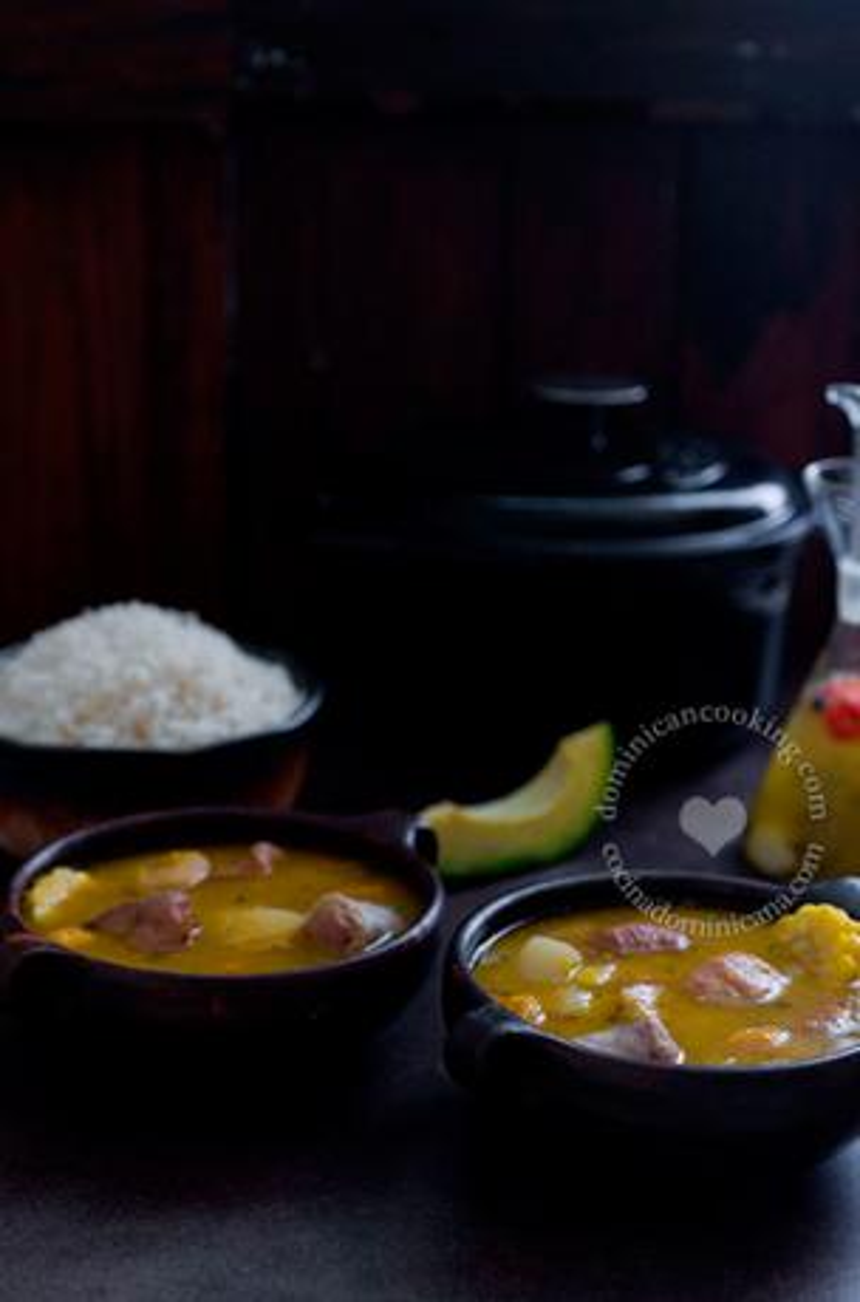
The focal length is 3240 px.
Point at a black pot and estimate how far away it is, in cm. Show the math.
Position in the image: (558, 587)
Opposite edges: (321, 643), (807, 525)
Size in pixels = √((807 - 321)² + (643 - 525)²) = 500 px
Actual size ≈ 23.4 cm
Distance = focal length · actual size / size in pixels = 3240 · 23.4 / 500 = 151.6 cm
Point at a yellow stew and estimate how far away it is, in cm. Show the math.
Position in the image: (222, 909)
Opposite edges: (24, 909), (417, 907)
Size in pixels = √((417 - 24)² + (909 - 907)²) = 393 px
Actual size ≈ 15.1 cm
Distance = focal length · actual size / size in pixels = 3240 · 15.1 / 393 = 124.5 cm
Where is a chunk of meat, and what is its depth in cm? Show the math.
Position in the image: (151, 924)
Opposite edges: (89, 924), (199, 924)
Size in pixels = 199 - 89 = 110 px
Actual size ≈ 4.2 cm
Distance = focal length · actual size / size in pixels = 3240 · 4.2 / 110 = 123.7 cm
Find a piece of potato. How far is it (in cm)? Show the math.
Position in the image: (256, 926)
Opposite edges: (207, 929), (301, 924)
Size in pixels = √((301 - 207)² + (929 - 924)²) = 94 px
Actual size ≈ 3.6 cm
Distance = focal length · actual size / size in pixels = 3240 · 3.6 / 94 = 124.1 cm
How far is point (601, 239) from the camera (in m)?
1.754
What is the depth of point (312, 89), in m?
1.658
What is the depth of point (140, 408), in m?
1.657
